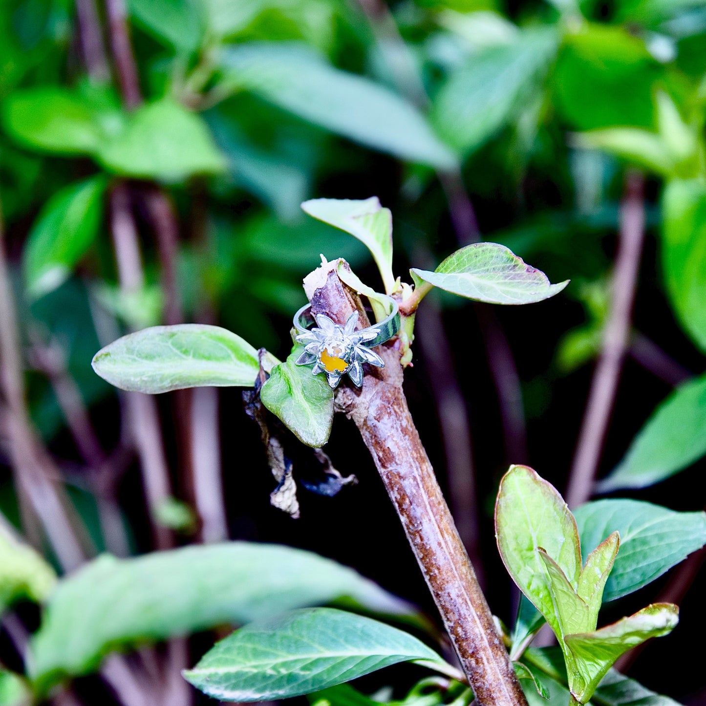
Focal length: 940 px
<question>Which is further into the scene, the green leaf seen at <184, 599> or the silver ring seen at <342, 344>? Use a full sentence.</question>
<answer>Between the silver ring seen at <342, 344> and the green leaf seen at <184, 599>, the one that lies farther from the camera is the green leaf.</answer>
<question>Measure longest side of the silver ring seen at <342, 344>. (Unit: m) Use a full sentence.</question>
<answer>The estimate for the length of the silver ring seen at <342, 344> is 0.016 m.</answer>
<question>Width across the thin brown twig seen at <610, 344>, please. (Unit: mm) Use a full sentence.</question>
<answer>The breadth of the thin brown twig seen at <610, 344> is about 7 mm.</answer>
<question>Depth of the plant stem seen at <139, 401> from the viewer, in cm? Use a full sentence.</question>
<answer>The z-distance from the camera to the plant stem seen at <139, 401> is 30.6 cm.</answer>
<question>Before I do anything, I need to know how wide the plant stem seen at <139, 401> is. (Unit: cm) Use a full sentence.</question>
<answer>Width-wise, the plant stem seen at <139, 401> comes in at 0.9 cm.</answer>
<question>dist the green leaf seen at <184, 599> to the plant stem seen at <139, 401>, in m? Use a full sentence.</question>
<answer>Between the green leaf seen at <184, 599> and the plant stem seen at <139, 401>, the distance is 0.092 m.</answer>
